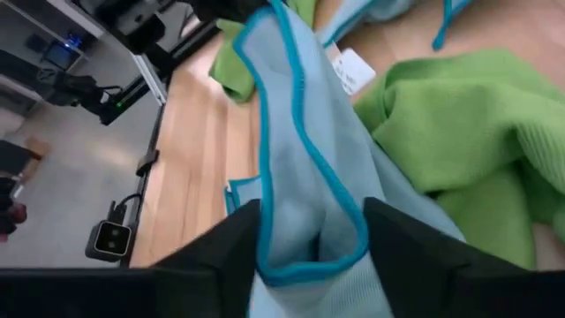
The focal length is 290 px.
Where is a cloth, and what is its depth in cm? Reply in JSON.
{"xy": [462, 114], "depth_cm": 16.5}
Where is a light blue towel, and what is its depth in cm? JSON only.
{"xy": [306, 185], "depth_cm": 12.5}
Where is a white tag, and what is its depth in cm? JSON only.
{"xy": [356, 73], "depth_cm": 30.3}
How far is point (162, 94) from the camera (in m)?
0.611
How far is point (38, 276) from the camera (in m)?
0.035
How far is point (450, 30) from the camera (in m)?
0.264
